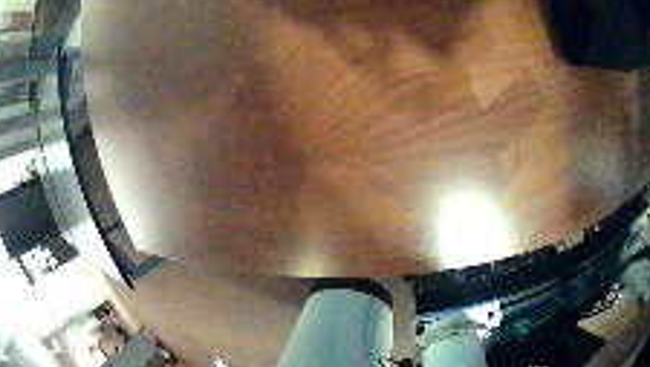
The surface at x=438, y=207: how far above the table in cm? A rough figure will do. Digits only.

0

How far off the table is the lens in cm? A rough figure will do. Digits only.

15

